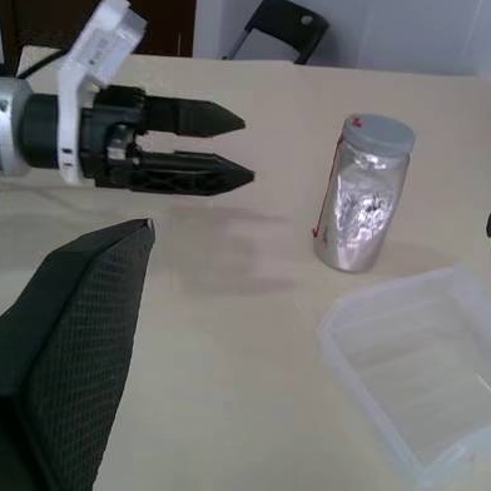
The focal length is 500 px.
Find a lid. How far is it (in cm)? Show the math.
Position in the image: (377, 134)
Edges: (343, 125), (413, 145)
Size in the image = sqrt((413 - 343)^2 + (145 - 125)^2) = 73 px
Real size: about 4.8 cm
Depth = focal length * real size / size in the image = 500 * 4.8 / 73 = 32.9 cm
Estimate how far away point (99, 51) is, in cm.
27.9
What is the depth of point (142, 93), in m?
0.315
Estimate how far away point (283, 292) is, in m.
0.330
